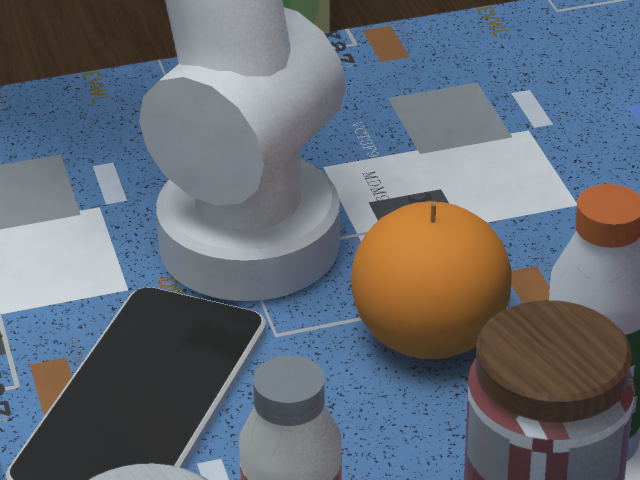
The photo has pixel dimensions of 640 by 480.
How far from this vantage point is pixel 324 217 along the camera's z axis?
107.1 cm

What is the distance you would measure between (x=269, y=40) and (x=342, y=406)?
0.185m

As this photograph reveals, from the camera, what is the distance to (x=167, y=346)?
1.031 meters

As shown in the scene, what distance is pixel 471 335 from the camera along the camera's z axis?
1001mm

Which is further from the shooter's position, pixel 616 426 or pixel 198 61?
pixel 198 61

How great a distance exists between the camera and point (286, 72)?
40.26 inches

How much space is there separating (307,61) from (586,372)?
28.8 cm

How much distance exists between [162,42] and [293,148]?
6.422 feet

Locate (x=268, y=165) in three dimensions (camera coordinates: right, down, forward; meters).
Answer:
(-0.026, -0.037, 1.013)

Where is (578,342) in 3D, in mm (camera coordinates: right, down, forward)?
(105, 42, 827)

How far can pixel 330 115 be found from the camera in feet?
3.484

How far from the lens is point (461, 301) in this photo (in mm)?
987

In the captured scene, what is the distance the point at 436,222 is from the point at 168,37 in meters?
2.015

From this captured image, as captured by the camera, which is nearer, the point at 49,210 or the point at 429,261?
the point at 429,261

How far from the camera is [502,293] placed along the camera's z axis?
1.004 metres

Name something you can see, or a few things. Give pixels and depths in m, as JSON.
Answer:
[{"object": "bottle", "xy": [290, 425], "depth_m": 0.847}]

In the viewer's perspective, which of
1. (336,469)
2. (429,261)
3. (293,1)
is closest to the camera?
(336,469)

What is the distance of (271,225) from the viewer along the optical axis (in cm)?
106.5
